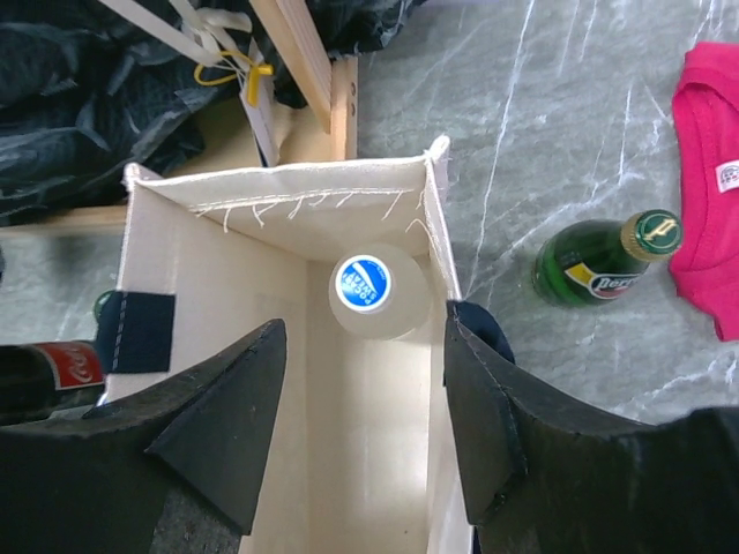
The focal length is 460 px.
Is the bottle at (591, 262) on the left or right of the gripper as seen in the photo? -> Right.
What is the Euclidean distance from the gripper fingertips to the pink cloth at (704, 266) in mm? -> Approximately 386 millimetres.
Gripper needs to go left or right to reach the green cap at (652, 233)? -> Right.
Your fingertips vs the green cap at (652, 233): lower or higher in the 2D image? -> Lower.
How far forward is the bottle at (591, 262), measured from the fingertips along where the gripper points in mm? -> Approximately 117 millimetres.
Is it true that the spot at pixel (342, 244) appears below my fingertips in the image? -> No.
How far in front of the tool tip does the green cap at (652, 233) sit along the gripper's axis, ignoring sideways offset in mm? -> Approximately 90 millimetres.
